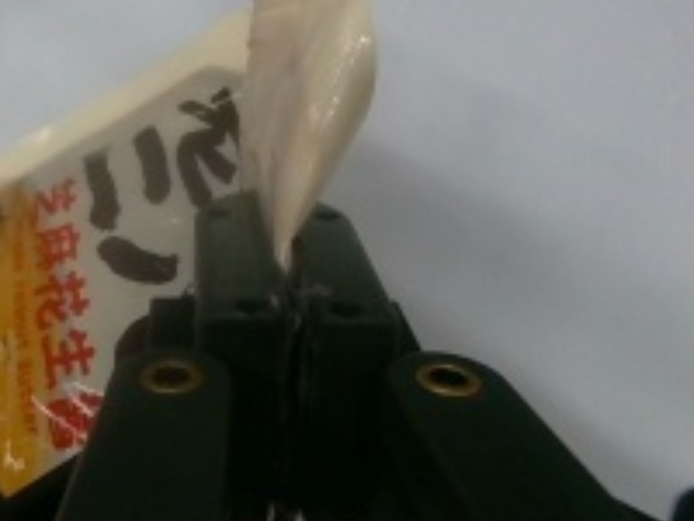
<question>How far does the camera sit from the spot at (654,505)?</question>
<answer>6.3 in</answer>
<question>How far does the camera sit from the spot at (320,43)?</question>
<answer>4.0 in</answer>
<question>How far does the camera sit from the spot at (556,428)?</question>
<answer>6.5 in</answer>
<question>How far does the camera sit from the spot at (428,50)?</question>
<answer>8.0 in</answer>
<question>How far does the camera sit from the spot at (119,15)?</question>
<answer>7.9 in</answer>
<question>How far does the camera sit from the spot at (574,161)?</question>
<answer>7.6 in</answer>
